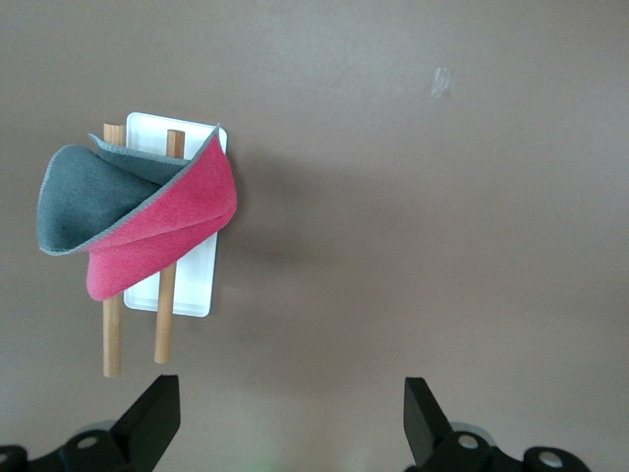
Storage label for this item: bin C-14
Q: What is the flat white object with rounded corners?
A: A tray
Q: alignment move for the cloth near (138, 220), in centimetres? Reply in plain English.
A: Shift 13.6cm left and 6.5cm up.
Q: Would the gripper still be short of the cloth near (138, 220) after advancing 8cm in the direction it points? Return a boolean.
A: True
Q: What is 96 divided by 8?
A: 96 divided by 8 is 12.
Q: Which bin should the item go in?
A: Bin C-14
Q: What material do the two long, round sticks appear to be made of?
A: Wood
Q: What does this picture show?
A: A folded pink and blue-grey cloth lies over two wooden rods and a white tray on a plain brownish-grey surface, with black gripper fingers at the bottom edge.
